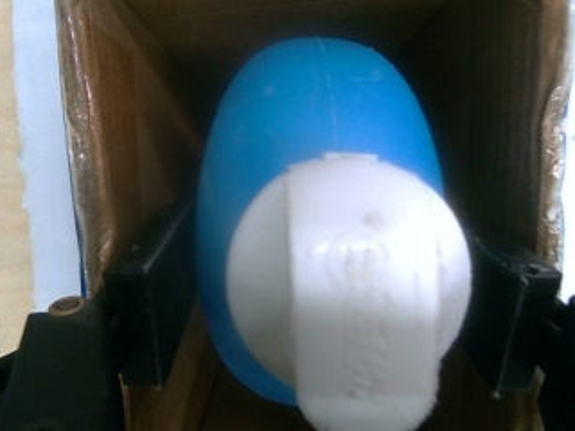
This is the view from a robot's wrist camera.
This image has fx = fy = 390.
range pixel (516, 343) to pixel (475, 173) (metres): 0.05
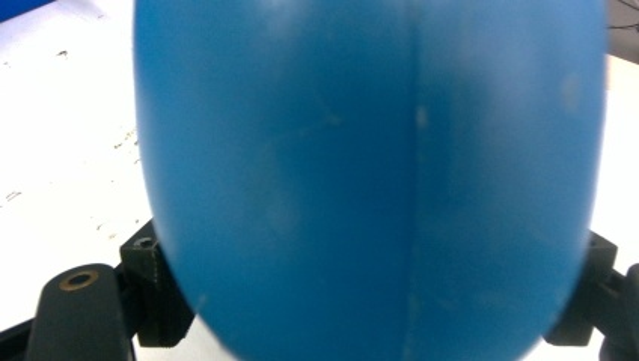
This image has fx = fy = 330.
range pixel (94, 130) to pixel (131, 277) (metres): 0.21
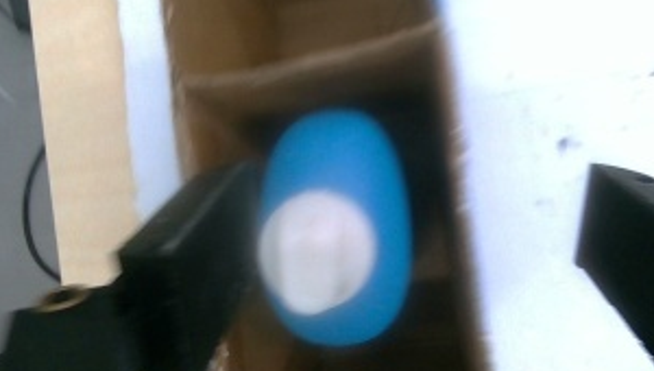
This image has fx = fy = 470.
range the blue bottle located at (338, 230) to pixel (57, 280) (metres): 1.21
